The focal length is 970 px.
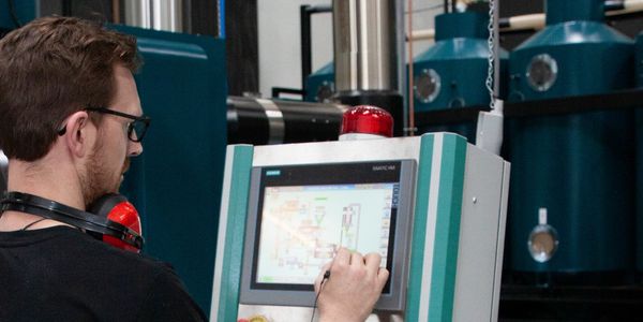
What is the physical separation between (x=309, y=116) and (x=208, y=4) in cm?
44

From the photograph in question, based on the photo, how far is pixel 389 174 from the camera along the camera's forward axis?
4.66 ft

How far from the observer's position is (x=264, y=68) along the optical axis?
5238mm

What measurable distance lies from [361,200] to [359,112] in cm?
15

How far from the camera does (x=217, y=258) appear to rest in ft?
5.28

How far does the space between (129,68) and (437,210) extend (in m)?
0.48

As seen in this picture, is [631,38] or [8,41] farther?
[631,38]

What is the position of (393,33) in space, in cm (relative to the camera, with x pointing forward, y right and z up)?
(310, 23, 41)

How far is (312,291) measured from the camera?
4.75 feet

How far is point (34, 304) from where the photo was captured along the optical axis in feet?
3.92

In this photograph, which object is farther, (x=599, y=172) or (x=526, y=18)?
(x=526, y=18)

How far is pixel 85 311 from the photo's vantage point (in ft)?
3.92

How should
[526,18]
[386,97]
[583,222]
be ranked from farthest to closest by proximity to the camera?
[526,18]
[583,222]
[386,97]

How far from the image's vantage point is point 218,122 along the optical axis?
206 cm

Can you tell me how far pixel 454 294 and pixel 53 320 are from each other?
0.54m

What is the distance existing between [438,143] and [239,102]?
3.67 ft

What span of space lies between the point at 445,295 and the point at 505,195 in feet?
0.77

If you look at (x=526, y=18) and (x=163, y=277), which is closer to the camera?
(x=163, y=277)

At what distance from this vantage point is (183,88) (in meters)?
1.98

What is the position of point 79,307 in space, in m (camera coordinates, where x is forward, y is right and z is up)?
(1.19, -0.30, -0.18)

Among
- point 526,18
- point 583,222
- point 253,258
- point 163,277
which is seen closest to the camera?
point 163,277

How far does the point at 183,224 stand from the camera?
77.9 inches

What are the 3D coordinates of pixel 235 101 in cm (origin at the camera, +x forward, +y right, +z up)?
(241, -22, 15)
